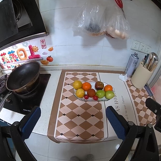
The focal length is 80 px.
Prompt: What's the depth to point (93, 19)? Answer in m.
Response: 0.332 m

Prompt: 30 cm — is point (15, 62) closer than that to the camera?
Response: no

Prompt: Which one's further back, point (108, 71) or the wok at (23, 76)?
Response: point (108, 71)

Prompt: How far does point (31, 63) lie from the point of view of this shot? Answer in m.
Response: 0.555 m

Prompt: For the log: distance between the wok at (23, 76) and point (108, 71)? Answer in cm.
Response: 77.2 cm

